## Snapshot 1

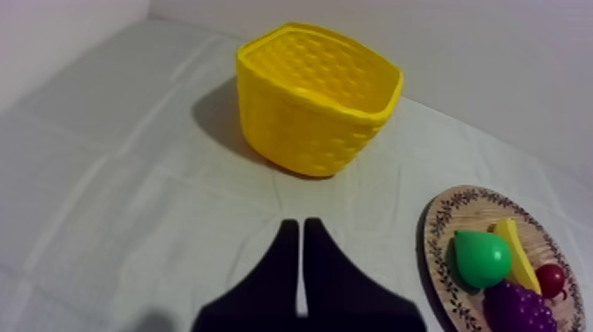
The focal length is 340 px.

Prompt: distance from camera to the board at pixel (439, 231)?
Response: 40.8 centimeters

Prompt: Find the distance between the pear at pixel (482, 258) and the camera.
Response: 34.1 centimeters

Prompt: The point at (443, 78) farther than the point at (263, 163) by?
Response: 20.8 centimeters

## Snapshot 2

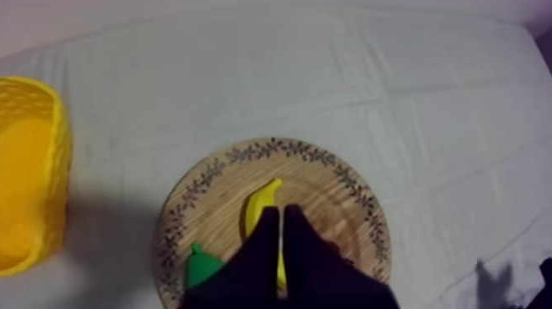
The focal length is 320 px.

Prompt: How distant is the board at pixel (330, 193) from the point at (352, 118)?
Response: 13.5 centimeters

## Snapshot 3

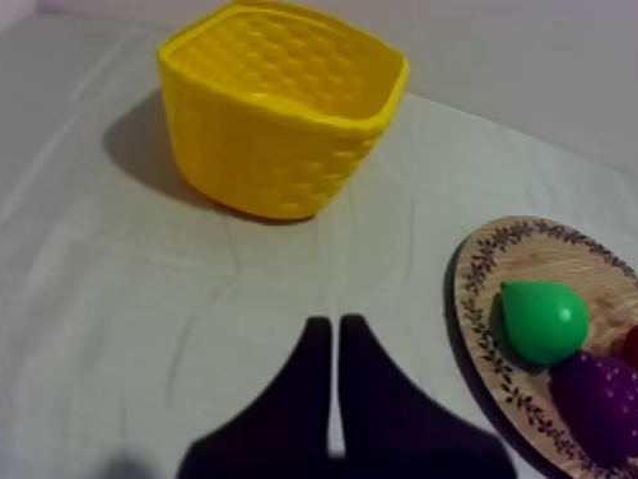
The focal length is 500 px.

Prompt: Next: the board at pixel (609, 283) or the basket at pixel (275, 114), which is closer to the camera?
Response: the basket

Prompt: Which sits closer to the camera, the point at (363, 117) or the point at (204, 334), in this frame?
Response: the point at (204, 334)

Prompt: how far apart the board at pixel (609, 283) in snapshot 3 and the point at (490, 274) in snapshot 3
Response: 17.6 centimeters

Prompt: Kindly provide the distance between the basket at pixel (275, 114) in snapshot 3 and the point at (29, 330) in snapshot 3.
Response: 22.4 centimeters

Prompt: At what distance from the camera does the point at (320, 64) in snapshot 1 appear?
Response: 53.3 centimeters

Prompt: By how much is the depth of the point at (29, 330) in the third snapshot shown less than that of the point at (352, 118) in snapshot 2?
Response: 22.6 centimeters

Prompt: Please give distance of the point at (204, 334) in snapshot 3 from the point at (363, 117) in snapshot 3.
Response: 27.9 centimeters

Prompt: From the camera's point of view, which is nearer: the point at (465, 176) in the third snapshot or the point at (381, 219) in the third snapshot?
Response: the point at (381, 219) in the third snapshot

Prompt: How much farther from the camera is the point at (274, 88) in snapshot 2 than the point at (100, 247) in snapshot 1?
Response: 20.8 centimeters

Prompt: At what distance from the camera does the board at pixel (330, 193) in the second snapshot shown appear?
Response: 45.0 centimeters

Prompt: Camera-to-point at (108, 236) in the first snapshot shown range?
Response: 28.8 centimeters

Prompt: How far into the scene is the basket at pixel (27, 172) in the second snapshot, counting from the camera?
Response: 35.5 centimeters

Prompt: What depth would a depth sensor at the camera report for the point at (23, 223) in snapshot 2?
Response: 33.6 centimeters

